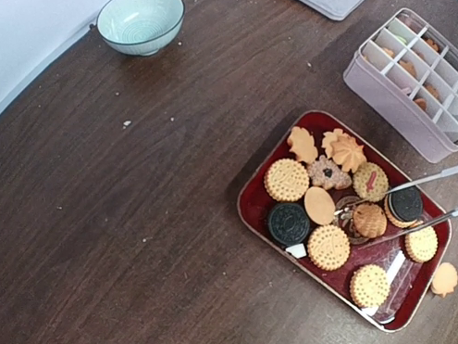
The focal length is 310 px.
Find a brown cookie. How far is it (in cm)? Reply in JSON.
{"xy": [325, 174], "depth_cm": 33.2}
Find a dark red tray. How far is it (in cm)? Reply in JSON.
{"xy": [409, 286], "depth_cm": 31.6}
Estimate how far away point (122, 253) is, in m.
0.318
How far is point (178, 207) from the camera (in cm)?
33.2
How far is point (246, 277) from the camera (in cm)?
31.7
